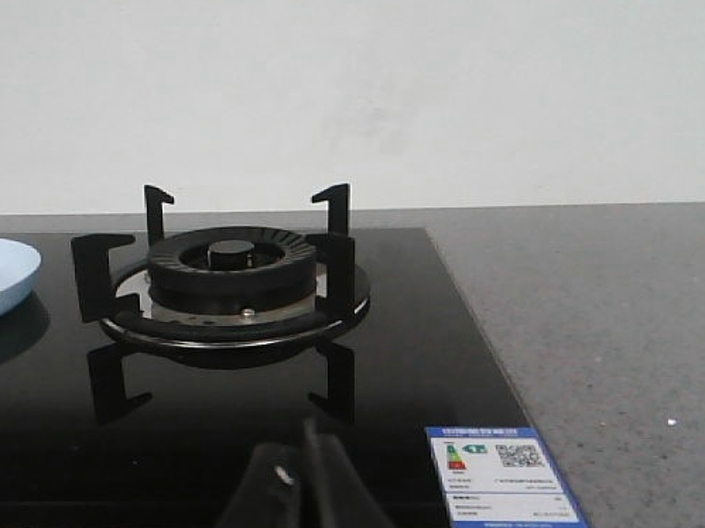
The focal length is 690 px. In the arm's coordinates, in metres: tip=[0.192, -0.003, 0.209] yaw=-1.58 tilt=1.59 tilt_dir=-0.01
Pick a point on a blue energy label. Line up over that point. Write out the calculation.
Blue energy label: pixel (505, 480)
Going straight down, the gripper lands: below the picture
Error right in the picture ≈ 0.075 m
Error up in the picture ≈ 0.132 m
Picture right, in the arm's axes = (cos(yaw), sin(yaw)) = (cos(-1.58), sin(-1.58)) = (-0.009, -1.000)
Picture up, in the arm's axes = (-sin(yaw), cos(yaw)) = (1.000, -0.009)
Move = error right × picture right + error up × picture up = 0.075 × (-0.009, -1.000) + 0.132 × (1.000, -0.009) = (0.131, -0.076) m
Target = tip + move = (0.192, -0.003) + (0.131, -0.076) = (0.323, -0.079) m
Length of the move = √(0.131² + (-0.076)²) = 0.151 m
Lined up already (within 0.02 m)? 0.151 ≥ 0.02, so no
